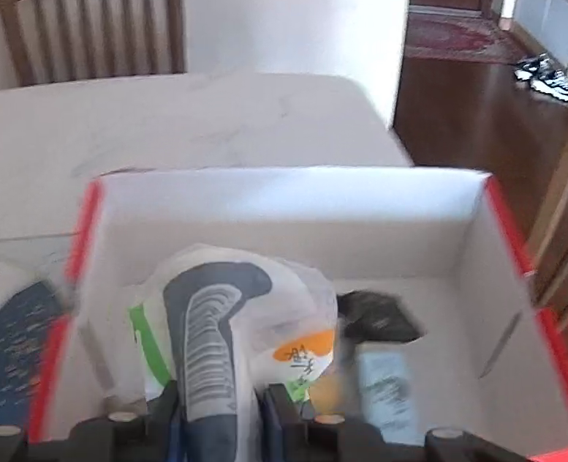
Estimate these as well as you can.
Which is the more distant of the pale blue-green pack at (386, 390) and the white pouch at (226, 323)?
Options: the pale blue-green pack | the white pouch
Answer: the pale blue-green pack
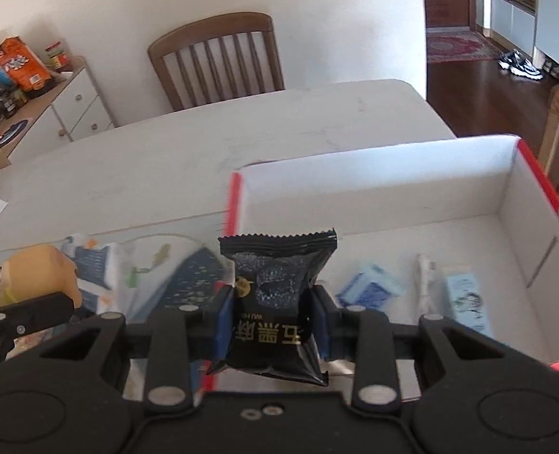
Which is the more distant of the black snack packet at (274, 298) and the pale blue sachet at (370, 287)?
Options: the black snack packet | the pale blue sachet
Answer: the pale blue sachet
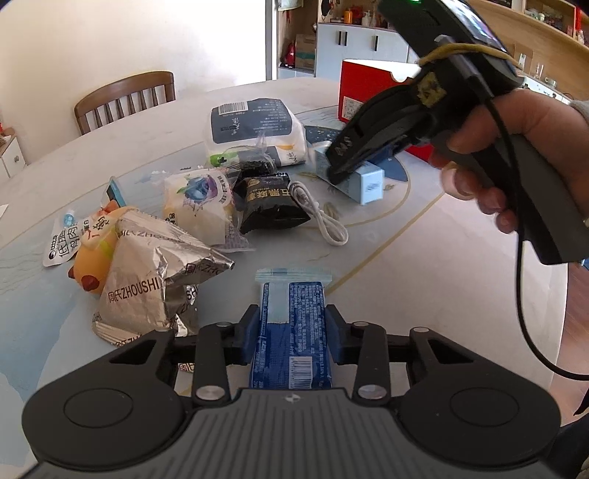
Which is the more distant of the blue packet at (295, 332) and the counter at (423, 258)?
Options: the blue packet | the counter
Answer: the counter
